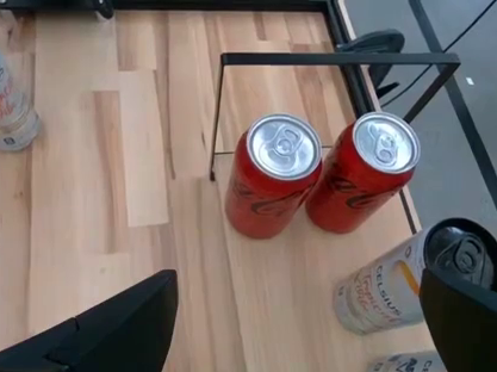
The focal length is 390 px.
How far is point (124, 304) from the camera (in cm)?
8.1
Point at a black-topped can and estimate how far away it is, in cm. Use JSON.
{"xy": [454, 248], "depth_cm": 23.2}
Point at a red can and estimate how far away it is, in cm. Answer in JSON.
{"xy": [372, 159], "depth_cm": 28.4}
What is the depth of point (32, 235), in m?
0.380
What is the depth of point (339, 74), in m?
0.535
